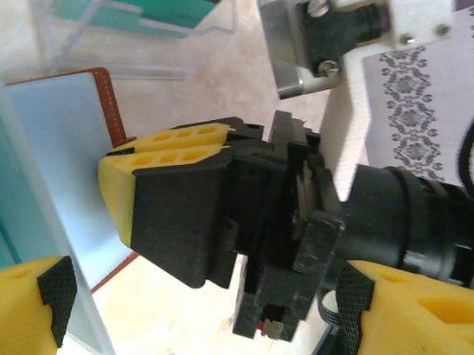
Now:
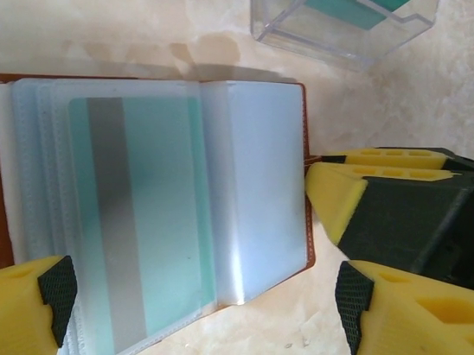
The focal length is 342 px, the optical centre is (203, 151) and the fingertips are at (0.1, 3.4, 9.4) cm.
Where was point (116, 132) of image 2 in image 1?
out of view
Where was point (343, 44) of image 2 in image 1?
[160, 56]
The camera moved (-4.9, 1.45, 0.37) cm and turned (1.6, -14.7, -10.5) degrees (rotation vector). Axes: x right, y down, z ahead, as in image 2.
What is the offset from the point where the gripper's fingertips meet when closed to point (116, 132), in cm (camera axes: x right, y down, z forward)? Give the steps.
In image 1: out of view, so can't triangulate
Estimated depth ~ 11.3 cm
Right of the camera = (x - centre x) * depth / focal length = (116 - 203) * 11.3 / 342 = -2.9 cm
Down from the camera = (y - centre y) * depth / focal length = (132 - 151) * 11.3 / 342 = -0.6 cm
Offset = (right, down, depth) - fingertips = (-2.9, -0.6, 11.3) - (0.1, 3.4, 9.4) = (-3.0, -4.0, 1.9) cm
Between the fingers? no
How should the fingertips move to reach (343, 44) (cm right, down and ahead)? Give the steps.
In image 1: (160, 56)
Lens distortion: small
Corrected for the turn = (160, 56) rotated by (-1.6, 14.7, 10.5) degrees = (265, 67)
Shift in x = 265 - 343 = -78 px
Pixels from centre = 265 - 203 = 62 px
Depth = (focal length * move right - pixels from centre * move ahead) / shift = (342 * (-4.9) - 62 * 0.37) / (-78) = (-1675.8 - 22.94) / (-78) = -1698.74 / (-78) = 21.8 cm
Right of the camera = (x - centre x) * depth / focal length = (343 - 203) * 21.8 / 342 = 8.9 cm
Down from the camera = (y - centre y) * depth / focal length = (44 - 151) * 21.8 / 342 = -6.8 cm
Offset = (right, down, depth) - fingertips = (8.9, -6.8, 21.8) - (0.1, 3.4, 9.4) = (8.8, -10.2, 12.4) cm
Between the fingers? no
